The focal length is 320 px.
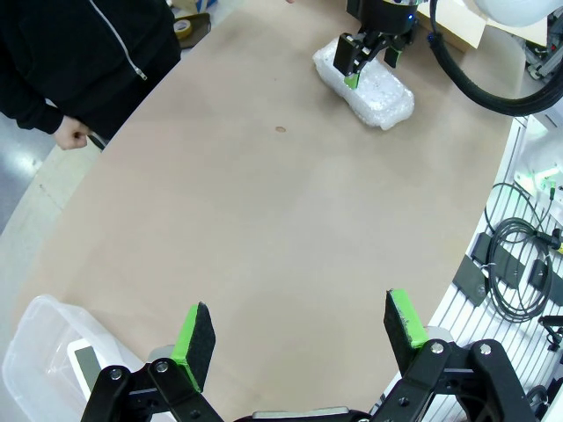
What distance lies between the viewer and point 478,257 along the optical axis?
22.84 inches

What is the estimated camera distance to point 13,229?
1.370m

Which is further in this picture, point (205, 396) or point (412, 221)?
point (412, 221)

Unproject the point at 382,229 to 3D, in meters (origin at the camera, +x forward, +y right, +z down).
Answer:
(0.458, 0.151, 0.022)

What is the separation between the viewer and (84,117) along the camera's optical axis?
570 mm

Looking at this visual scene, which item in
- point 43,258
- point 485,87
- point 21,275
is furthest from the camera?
point 21,275

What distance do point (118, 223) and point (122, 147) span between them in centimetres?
13.3

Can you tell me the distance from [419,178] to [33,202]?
1.850 m

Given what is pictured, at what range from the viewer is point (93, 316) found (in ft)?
1.420

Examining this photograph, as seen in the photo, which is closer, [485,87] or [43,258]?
[43,258]

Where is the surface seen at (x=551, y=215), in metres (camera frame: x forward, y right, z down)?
(0.592, 0.680, 0.002)

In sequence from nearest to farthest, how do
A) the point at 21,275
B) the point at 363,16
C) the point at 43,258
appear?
the point at 363,16, the point at 43,258, the point at 21,275

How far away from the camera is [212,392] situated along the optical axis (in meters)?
0.410

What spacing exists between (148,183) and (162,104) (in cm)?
14.6

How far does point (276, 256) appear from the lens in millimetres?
452

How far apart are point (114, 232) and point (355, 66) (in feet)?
1.437

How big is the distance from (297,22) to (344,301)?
51.2cm

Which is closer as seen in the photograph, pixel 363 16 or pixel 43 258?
pixel 363 16

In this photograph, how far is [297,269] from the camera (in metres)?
0.448

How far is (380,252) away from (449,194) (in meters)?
0.156

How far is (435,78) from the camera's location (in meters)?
0.515

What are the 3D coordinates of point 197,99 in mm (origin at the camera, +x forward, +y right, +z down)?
(506, -141, -196)

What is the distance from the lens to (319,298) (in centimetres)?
43.9
